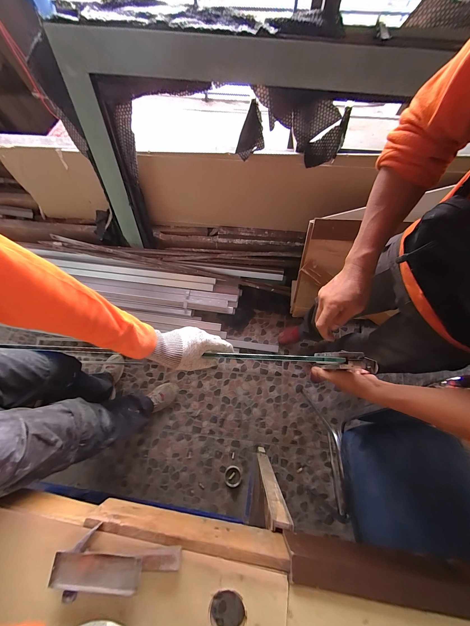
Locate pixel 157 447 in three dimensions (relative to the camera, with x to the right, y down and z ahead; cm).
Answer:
(-39.9, 69.6, 114.0)

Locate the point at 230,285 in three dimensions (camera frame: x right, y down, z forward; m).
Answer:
(-0.030, -0.168, 1.345)

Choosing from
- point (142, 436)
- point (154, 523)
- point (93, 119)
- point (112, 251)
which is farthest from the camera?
point (112, 251)

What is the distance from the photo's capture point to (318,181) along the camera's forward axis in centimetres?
106.9

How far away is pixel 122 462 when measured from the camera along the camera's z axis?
1120 mm

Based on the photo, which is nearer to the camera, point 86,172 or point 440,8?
point 440,8

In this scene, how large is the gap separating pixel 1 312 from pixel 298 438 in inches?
49.94

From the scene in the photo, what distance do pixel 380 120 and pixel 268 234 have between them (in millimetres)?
809

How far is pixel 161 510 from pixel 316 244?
107.9 centimetres

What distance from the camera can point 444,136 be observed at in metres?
0.284

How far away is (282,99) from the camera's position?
2.650 ft

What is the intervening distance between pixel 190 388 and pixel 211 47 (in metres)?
1.381

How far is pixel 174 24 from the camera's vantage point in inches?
28.10

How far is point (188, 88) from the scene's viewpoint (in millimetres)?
812

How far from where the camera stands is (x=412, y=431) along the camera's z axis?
73.4 cm

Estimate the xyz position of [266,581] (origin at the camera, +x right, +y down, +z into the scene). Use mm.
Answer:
(58, 491, 404)

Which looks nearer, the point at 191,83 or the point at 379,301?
the point at 379,301

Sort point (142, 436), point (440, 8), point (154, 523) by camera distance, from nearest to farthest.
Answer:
point (154, 523), point (440, 8), point (142, 436)

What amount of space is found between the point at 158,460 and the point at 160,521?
75.2 centimetres

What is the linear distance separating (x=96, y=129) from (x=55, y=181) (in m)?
0.565

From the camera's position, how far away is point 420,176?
1.069 feet

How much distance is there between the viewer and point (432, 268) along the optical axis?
29.8cm

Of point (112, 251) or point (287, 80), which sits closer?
point (287, 80)
